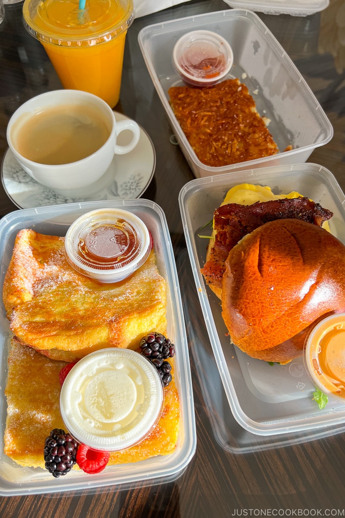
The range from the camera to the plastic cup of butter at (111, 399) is 31.2 cm.
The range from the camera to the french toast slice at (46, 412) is 33.1 cm.
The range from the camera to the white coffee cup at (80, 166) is 36.0 cm.
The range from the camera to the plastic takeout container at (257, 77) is 50.6 cm.
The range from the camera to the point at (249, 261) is 32.9 cm.
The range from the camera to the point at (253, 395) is 36.7 cm.
